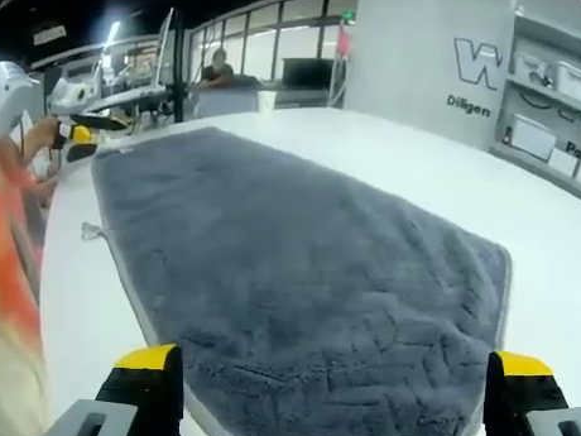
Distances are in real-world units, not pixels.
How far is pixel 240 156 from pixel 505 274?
44.3cm

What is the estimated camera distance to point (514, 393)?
1.96 inches

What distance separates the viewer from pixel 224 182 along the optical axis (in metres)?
0.364

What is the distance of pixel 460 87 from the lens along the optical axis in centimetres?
200.1

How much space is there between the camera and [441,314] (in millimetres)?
170

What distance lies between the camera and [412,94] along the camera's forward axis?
2385 mm

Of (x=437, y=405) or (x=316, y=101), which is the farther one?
(x=316, y=101)

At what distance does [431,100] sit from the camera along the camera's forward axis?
2.269 m

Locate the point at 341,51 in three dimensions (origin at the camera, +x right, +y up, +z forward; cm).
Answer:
(48.6, 179.8, 244.1)

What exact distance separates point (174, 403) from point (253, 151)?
0.471 m

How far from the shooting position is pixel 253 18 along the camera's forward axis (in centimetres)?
423.6

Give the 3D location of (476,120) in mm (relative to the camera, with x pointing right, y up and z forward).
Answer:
(1741, 973, 1995)

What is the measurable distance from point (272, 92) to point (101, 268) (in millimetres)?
872

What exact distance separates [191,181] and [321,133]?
42.4 cm

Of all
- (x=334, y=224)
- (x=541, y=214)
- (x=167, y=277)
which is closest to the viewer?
(x=167, y=277)

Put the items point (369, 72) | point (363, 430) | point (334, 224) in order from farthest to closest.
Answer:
1. point (369, 72)
2. point (334, 224)
3. point (363, 430)

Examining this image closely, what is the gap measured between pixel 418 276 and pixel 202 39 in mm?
7557

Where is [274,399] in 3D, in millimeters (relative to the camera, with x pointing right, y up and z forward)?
(-11, -96, 119)

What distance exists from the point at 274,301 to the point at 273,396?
0.072 meters

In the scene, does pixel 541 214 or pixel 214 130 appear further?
pixel 214 130

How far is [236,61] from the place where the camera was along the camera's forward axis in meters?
4.966

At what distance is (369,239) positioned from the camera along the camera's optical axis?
255 millimetres
